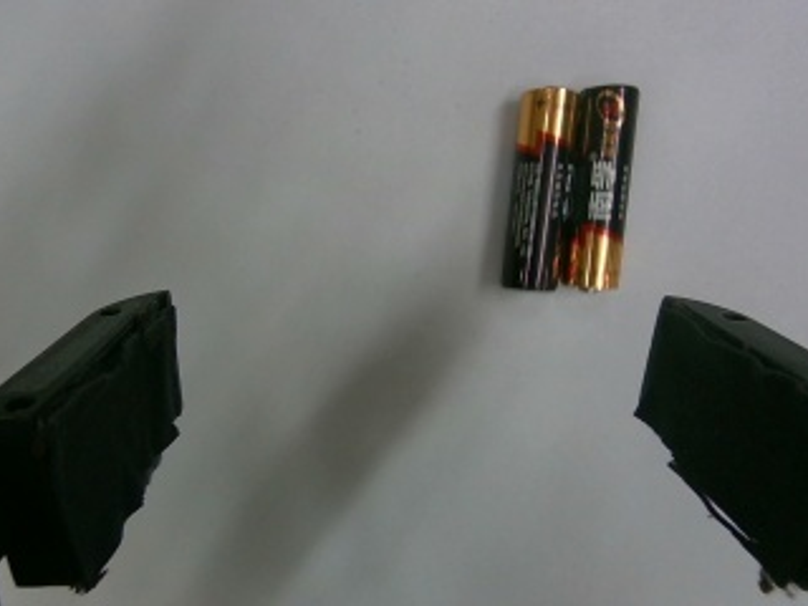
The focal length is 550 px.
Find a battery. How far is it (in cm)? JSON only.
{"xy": [549, 104], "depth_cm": 13.2}
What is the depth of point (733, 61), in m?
0.140
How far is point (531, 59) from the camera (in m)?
0.140
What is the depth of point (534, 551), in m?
0.160
